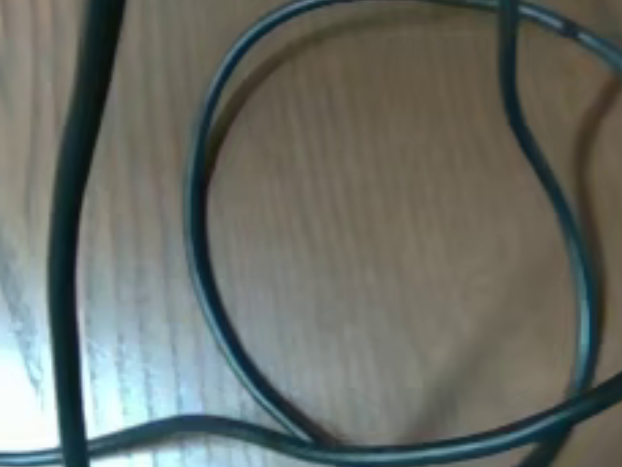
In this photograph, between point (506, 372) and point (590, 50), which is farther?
point (590, 50)

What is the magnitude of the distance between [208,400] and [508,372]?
0.272 ft

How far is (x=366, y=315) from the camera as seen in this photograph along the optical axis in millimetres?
248

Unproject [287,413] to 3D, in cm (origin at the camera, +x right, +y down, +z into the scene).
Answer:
(-0.7, 5.0, 24.2)

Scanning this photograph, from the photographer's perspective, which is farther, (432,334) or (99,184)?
(99,184)

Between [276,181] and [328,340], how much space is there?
0.163 ft

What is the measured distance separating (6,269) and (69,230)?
0.022 meters

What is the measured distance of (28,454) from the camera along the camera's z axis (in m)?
0.247

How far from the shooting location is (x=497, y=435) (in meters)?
0.234

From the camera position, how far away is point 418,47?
0.269 meters

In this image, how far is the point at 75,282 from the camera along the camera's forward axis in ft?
0.857

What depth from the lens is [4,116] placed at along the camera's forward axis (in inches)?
11.00

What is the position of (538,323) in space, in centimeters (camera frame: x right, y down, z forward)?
(6.2, 2.5, 24.2)

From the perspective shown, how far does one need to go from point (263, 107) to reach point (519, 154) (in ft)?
0.252

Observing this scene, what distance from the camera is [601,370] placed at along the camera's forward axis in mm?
236

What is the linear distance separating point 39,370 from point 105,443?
0.030m

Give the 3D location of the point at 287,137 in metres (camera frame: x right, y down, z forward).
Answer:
(-0.007, -0.028, 0.266)

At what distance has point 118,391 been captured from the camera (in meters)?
0.250

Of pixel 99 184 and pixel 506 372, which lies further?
pixel 99 184

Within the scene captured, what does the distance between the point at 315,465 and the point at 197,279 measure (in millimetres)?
63

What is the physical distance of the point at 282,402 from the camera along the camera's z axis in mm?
244
